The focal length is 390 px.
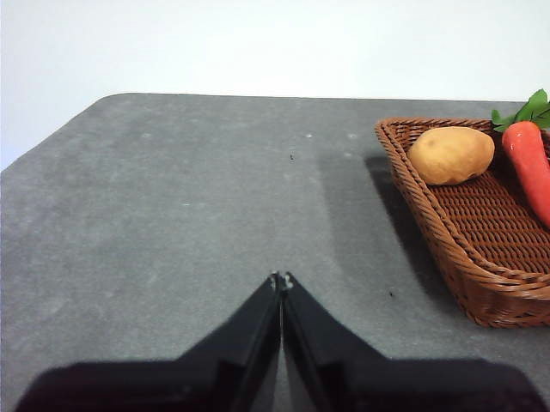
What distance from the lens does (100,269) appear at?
312 millimetres

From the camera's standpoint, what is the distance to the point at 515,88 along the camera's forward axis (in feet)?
2.438

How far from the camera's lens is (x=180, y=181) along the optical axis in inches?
17.24

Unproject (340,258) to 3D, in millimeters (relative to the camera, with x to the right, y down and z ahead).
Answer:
(51, 45, 333)

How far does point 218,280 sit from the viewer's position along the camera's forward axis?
30.6 centimetres

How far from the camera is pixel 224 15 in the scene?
65.8cm

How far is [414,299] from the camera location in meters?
0.294

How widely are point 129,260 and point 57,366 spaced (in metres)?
0.101

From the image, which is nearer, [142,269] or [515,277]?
[515,277]

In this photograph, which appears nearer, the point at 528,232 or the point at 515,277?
the point at 515,277

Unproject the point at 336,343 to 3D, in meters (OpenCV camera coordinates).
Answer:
(0.012, 0.030, 0.084)

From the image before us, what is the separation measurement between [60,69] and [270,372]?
76.4cm

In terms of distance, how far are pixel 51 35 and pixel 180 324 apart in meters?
0.637

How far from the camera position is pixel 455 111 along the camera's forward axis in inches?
27.23

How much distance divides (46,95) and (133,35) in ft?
0.670

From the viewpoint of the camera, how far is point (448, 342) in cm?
26.2

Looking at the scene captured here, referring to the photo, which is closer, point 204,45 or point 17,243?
point 17,243

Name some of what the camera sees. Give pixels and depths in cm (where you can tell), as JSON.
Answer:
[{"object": "potato", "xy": [450, 154], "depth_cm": 39.2}, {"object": "basket", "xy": [481, 257]}]
